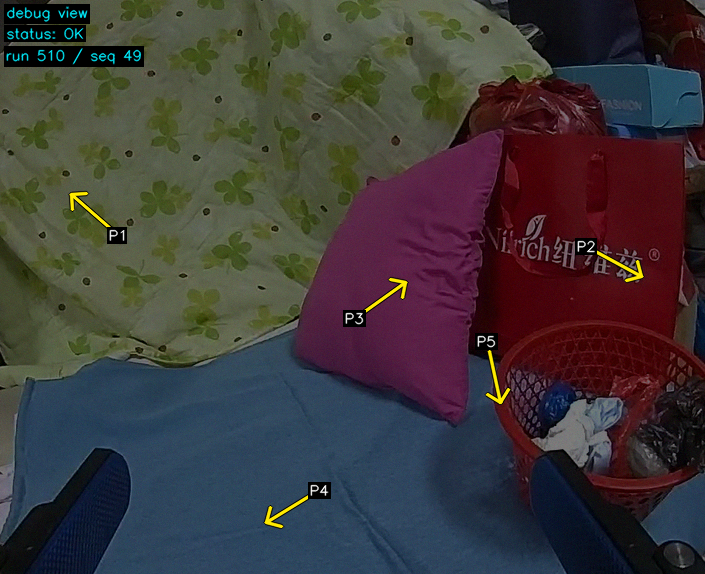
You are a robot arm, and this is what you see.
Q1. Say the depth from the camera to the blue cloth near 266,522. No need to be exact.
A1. 487 millimeters.

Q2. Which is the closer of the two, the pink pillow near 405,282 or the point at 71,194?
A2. The pink pillow near 405,282.

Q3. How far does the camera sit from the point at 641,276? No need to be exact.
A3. 487 millimeters.

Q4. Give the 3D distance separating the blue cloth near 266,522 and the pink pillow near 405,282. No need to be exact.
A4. 348 millimeters.

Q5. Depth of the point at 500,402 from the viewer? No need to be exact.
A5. 399 millimeters.

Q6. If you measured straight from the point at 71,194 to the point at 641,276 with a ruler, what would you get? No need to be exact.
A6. 1176 millimeters.

